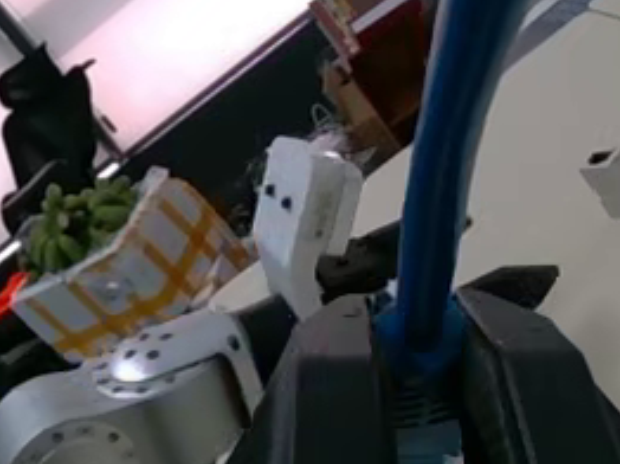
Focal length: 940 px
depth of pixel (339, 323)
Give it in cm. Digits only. 8.3
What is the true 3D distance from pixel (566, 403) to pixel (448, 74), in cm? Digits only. 2.7
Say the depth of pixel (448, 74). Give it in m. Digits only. 0.067
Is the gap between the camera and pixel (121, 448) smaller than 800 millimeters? Yep
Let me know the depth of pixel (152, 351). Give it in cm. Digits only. 37.2
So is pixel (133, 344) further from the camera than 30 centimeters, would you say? Yep
